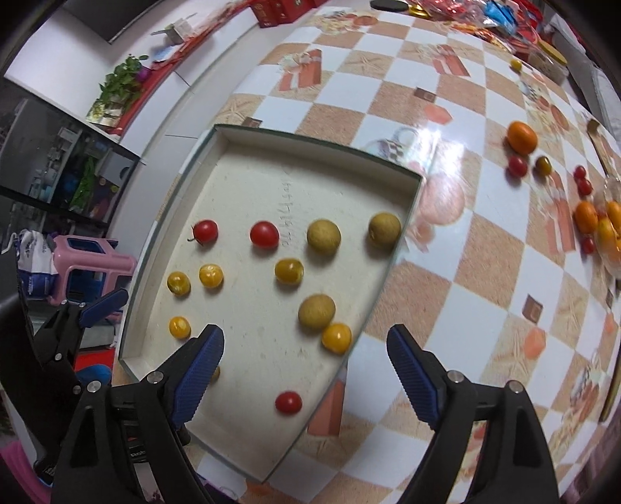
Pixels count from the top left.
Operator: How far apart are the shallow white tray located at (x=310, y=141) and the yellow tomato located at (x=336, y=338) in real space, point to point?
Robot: 15.7 centimetres.
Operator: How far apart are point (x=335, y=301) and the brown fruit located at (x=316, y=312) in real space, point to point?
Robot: 2.7 centimetres.
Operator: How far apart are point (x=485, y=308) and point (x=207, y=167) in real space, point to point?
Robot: 30.2 centimetres.
